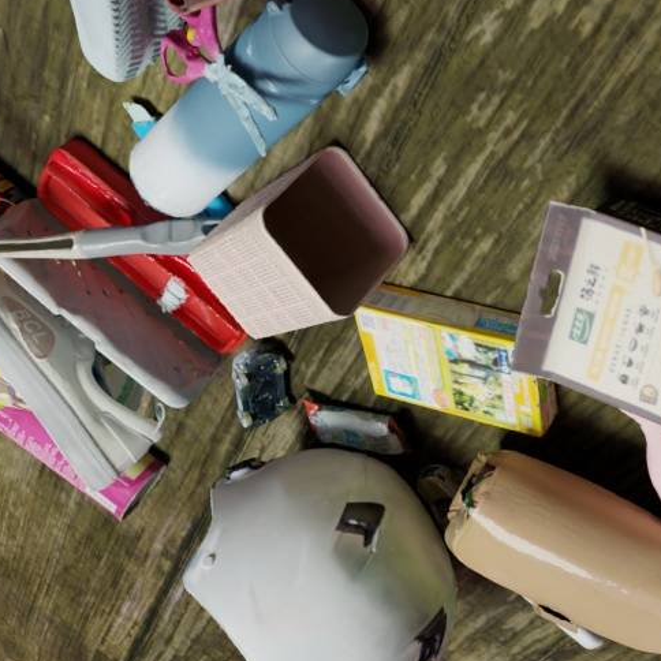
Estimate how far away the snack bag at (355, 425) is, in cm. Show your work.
Edge pixels: (305, 416), (408, 441)
Actual size ≈ 8.4 cm
Size in pixels = √((408 - 305)² + (441 - 416)²) = 106 px
Focal length ≈ 1250 px
Distance = focal length · actual size / size in pixels = 1250 · 8.4 / 106 = 99.1 cm
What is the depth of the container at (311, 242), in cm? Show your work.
Edge pixels: (228, 312), (381, 197)
Actual size ≈ 12.9 cm
Size in pixels = √((381 - 228)² + (312 - 197)²) = 191 px
Distance = focal length · actual size / size in pixels = 1250 · 12.9 / 191 = 84.4 cm
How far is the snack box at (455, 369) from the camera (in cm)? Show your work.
Edge pixels: (359, 338), (554, 386)
Actual size ≈ 14.0 cm
Size in pixels = √((554 - 359)² + (386 - 338)²) = 201 px
Distance = focal length · actual size / size in pixels = 1250 · 14.0 / 201 = 87.1 cm
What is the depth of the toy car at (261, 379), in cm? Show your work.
Edge pixels: (260, 341), (260, 426)
Actual size ≈ 6.9 cm
Size in pixels = 426 - 341 = 85 px
Distance = focal length · actual size / size in pixels = 1250 · 6.9 / 85 = 101.5 cm
